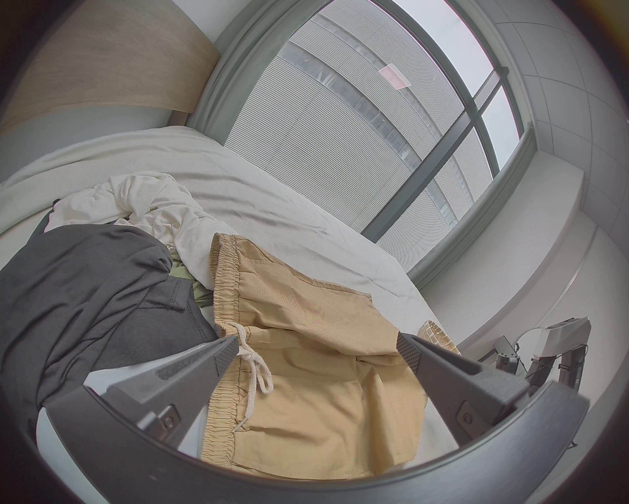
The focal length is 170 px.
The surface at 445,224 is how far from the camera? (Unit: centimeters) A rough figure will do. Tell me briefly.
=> Around 146 cm.
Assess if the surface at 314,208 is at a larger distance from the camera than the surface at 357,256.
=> Yes.
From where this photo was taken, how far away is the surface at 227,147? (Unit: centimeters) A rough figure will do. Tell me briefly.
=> 92 cm, roughly.
